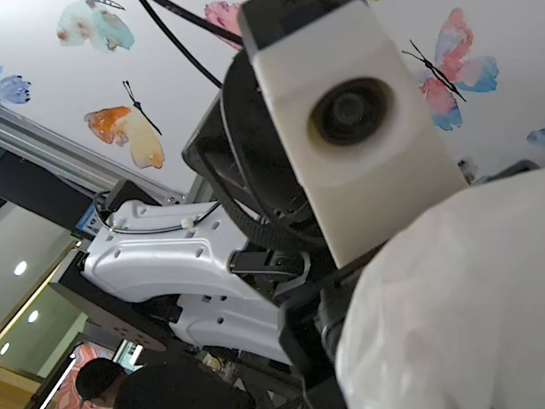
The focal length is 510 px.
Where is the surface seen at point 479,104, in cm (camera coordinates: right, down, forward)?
(26.9, -12.1, 61.8)

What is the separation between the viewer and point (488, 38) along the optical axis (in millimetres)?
567

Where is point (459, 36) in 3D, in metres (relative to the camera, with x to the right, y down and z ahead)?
(0.227, -0.192, 0.579)

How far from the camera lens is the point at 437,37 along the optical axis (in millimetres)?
590

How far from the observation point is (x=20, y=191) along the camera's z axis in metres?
0.969

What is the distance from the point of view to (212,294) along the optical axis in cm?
40.3

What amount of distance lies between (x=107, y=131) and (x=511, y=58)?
566mm

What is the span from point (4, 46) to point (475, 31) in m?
0.616

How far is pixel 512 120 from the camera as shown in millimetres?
614

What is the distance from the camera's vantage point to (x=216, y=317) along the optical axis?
1.389 ft

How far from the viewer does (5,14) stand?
74.8 cm

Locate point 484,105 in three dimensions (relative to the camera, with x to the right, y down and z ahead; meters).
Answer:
(0.275, -0.119, 0.617)

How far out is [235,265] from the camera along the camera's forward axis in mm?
304

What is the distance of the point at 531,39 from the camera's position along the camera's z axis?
549 millimetres
